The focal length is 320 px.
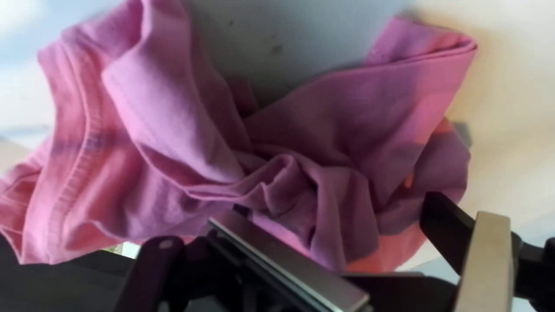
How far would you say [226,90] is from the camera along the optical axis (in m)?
0.123

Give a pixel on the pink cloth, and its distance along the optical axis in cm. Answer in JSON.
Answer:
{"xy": [269, 173], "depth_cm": 12.6}

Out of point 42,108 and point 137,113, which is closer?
point 137,113

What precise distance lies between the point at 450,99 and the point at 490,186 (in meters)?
0.098

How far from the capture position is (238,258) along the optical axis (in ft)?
0.319

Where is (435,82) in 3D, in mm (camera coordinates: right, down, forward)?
(61, -30, 125)

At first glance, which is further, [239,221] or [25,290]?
[25,290]

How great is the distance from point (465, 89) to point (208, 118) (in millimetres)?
115

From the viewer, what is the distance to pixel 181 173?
0.121m

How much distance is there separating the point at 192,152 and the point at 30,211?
0.091 m

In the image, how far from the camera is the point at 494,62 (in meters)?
0.134

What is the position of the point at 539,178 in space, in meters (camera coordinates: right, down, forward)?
(0.156, 0.012, 0.191)

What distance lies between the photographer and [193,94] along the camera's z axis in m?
0.104

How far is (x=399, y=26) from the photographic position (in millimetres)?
116

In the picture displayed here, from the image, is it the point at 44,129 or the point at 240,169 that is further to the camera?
the point at 44,129

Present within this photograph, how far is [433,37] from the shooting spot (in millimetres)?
116

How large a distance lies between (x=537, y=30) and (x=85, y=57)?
169 millimetres

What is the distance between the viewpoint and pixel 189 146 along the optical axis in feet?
0.359
